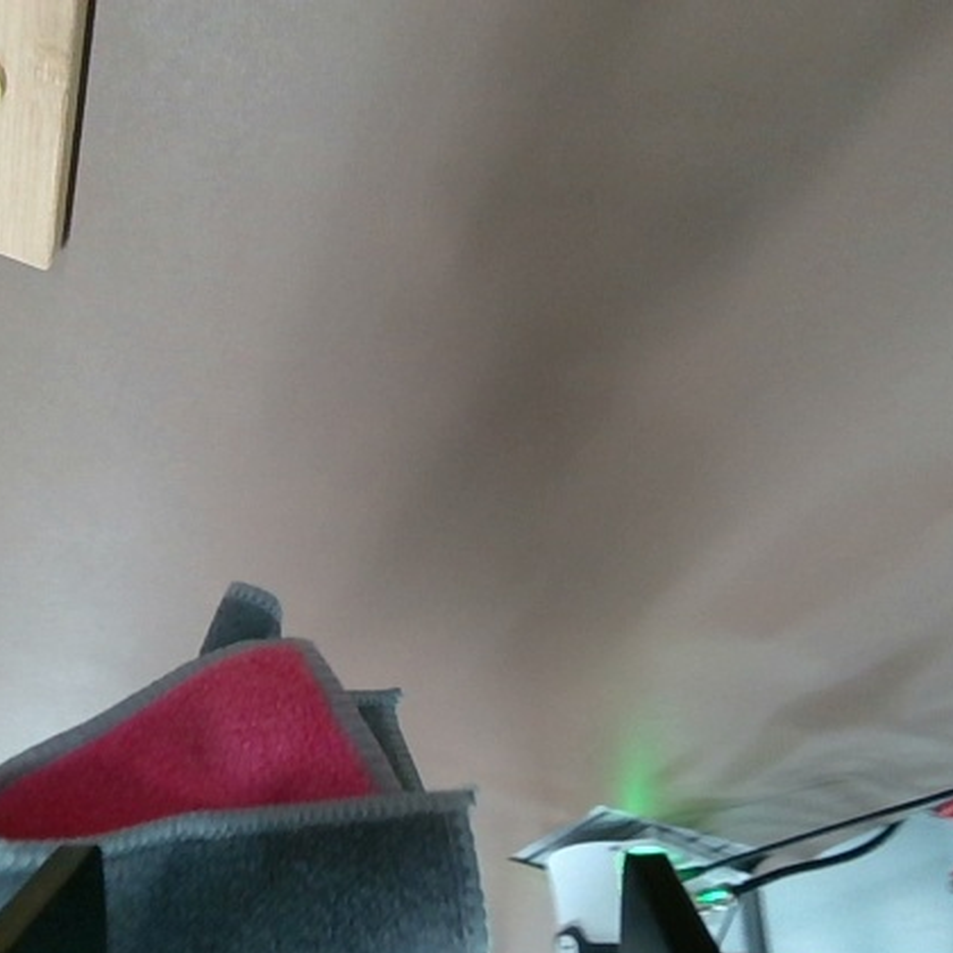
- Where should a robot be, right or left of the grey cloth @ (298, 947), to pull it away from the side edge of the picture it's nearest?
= right
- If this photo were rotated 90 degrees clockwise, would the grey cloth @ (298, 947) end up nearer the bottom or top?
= top
